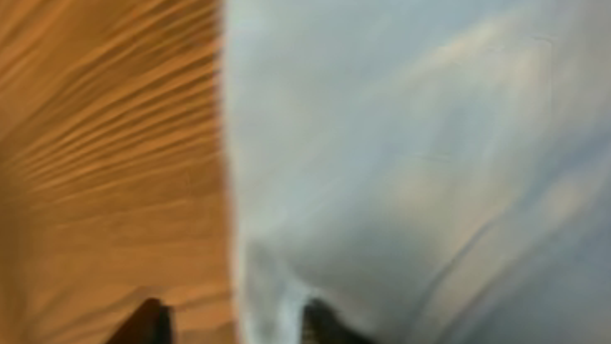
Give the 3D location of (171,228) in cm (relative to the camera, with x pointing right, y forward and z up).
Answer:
(-5.0, 19.9, -2.1)

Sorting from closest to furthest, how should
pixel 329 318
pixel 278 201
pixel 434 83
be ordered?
pixel 329 318, pixel 434 83, pixel 278 201

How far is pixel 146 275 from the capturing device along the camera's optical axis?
22.7cm

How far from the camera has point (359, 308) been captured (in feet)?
0.497

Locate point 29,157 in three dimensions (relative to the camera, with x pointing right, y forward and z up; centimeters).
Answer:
(-14.0, 25.7, 0.7)

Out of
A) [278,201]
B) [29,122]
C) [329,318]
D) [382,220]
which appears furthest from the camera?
[29,122]

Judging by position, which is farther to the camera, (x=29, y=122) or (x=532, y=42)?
(x=29, y=122)

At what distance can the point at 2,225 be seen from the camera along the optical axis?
329mm

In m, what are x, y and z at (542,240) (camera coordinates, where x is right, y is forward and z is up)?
(0.046, 0.113, -0.013)

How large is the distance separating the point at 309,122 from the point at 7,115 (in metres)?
0.193

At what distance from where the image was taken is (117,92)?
7.24 inches

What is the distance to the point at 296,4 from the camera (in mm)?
123

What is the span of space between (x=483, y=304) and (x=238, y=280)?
0.085m

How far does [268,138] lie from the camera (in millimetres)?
148

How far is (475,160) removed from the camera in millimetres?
114

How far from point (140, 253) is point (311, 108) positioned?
124mm

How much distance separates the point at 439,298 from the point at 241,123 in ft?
0.222

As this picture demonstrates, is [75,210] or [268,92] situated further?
[75,210]

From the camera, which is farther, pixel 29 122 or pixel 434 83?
pixel 29 122

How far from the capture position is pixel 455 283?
0.130m

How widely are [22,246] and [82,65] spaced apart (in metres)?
0.182

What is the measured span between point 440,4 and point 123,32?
10.7cm

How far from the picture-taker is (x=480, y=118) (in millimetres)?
110
